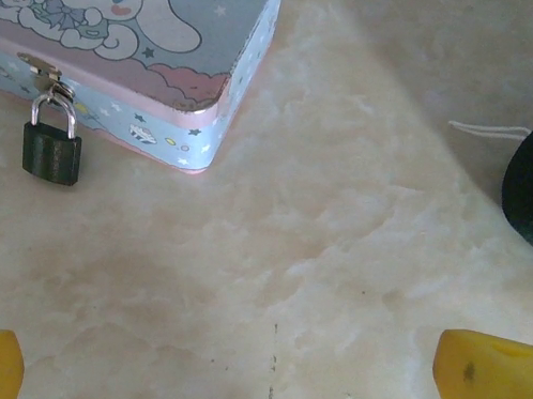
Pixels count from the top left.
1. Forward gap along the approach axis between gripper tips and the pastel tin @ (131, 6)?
About 15.2 cm.
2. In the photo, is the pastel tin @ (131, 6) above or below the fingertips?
Above.
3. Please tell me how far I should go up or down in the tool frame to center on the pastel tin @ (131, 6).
Up by 6.5 cm.
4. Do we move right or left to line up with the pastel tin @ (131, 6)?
Left.
